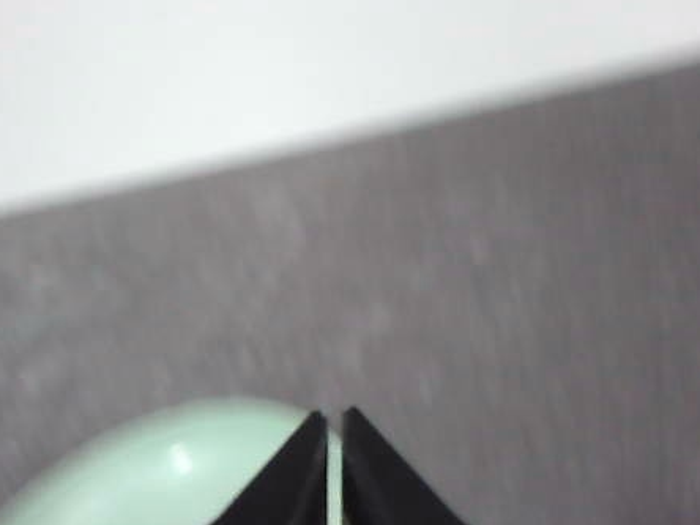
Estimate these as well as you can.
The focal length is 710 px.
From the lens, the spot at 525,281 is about 44.8 cm away.
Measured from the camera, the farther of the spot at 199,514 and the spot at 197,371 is the spot at 197,371.
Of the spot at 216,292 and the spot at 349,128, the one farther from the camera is the spot at 349,128.
